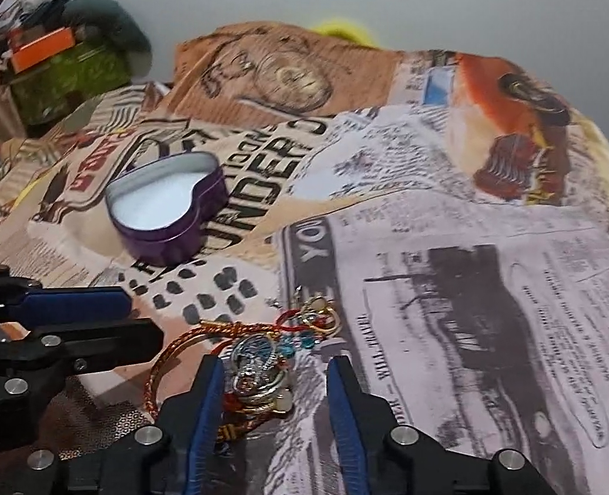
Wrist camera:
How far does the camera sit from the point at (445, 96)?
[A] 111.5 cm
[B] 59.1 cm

[B]

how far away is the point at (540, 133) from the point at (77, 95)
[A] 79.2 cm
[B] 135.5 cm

[B]

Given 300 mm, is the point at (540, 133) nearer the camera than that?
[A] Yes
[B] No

[B]

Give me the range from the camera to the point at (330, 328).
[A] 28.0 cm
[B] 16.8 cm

[B]

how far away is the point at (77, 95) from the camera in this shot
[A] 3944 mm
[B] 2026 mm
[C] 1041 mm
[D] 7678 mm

[C]

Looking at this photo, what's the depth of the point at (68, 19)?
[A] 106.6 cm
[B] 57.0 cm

[A]

